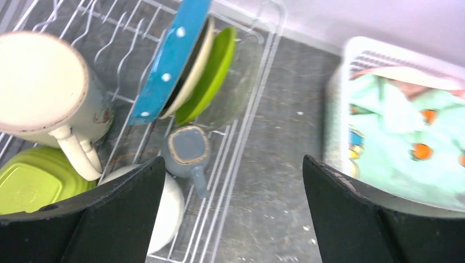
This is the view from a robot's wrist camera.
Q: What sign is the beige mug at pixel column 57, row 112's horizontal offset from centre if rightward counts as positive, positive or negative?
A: Negative
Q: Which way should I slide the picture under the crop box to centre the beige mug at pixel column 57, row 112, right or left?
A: Right
